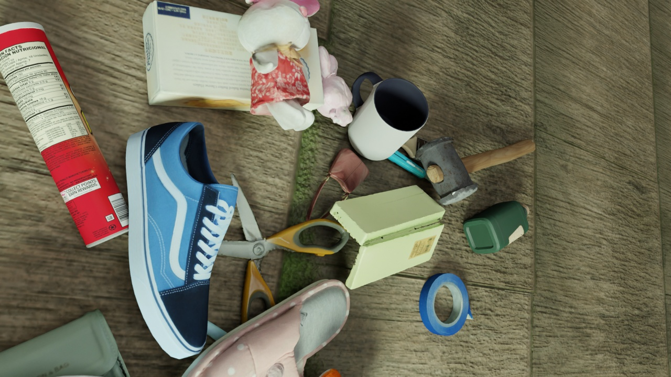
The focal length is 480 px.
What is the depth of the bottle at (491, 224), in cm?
80.8
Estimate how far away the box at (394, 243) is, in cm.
66.1
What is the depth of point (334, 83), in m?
0.634
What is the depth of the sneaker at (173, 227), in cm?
48.5
